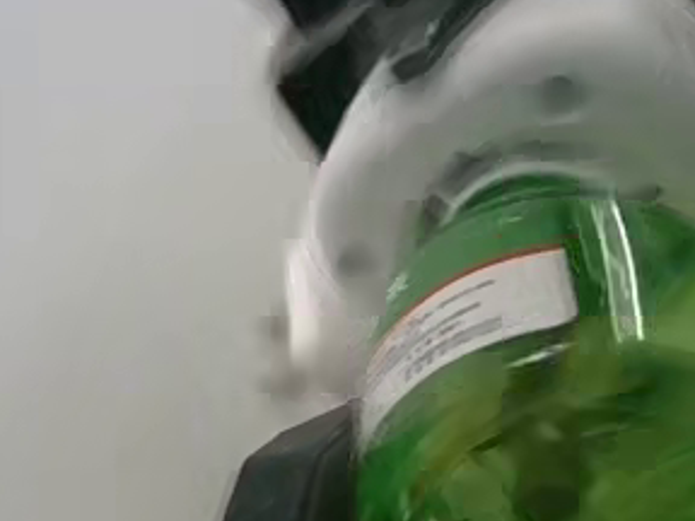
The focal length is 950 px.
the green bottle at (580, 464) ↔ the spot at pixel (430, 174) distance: 2 in
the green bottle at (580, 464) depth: 3 in
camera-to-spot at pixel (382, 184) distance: 5 in
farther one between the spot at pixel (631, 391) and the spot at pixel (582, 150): The spot at pixel (582, 150)
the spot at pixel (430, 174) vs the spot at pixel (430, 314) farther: The spot at pixel (430, 174)
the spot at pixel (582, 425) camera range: 3 in
